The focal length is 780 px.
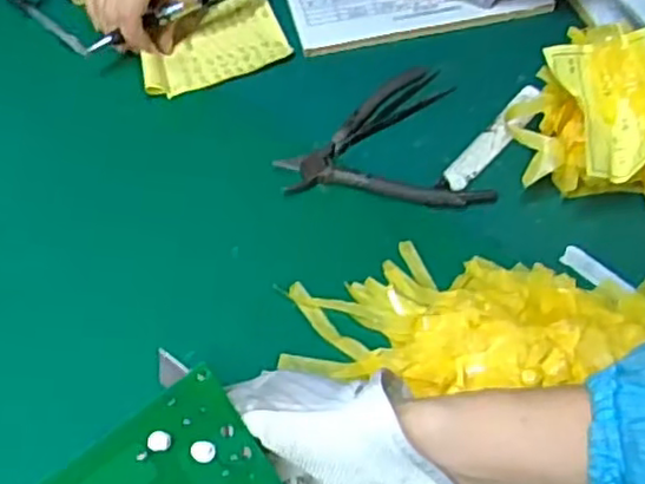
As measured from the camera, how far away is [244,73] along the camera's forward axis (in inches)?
24.15

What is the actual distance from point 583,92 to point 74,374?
36.8cm

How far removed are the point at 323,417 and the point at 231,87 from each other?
1.050 feet

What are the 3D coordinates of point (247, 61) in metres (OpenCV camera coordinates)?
(-0.060, -0.143, 0.621)

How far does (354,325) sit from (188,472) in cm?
15.5

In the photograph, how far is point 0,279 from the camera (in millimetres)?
507

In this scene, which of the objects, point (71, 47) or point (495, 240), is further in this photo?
point (71, 47)

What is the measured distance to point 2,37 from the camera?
2.081 feet

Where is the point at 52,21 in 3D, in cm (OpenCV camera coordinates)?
(-22.3, -18.1, 64.4)

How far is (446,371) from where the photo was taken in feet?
1.436

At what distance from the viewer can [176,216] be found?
1.753ft

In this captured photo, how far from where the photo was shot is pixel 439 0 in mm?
648

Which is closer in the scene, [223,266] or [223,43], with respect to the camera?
[223,266]

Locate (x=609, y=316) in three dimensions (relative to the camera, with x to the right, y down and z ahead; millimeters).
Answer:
(174, 46, 471)

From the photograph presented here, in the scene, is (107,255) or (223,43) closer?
(107,255)

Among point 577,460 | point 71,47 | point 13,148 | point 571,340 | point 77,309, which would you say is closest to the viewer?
point 577,460

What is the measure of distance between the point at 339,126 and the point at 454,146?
0.086 metres

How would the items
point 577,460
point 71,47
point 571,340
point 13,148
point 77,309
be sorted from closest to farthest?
point 577,460
point 571,340
point 77,309
point 13,148
point 71,47

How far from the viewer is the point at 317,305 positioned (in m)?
0.491

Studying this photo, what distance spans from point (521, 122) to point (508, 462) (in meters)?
0.268

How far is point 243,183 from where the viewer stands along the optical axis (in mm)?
547

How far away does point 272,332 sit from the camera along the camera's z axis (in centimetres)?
48.5

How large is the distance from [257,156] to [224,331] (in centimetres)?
13.8
